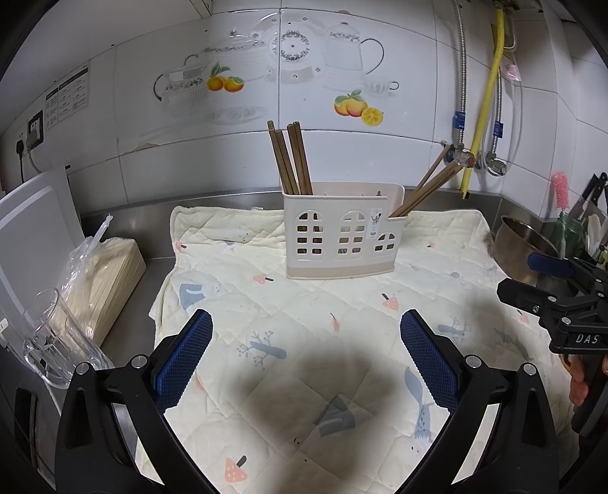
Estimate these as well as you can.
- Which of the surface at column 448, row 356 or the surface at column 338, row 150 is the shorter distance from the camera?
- The surface at column 448, row 356 sits closer.
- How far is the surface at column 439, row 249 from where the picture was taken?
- Somewhere near 45.7 centimetres.
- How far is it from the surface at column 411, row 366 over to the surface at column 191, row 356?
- My estimate is 25.1 centimetres.
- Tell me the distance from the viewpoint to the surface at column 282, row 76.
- It's about 32.4 centimetres away.
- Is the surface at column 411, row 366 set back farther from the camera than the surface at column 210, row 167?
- no
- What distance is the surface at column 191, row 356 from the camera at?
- Somewhere near 7.9 centimetres.
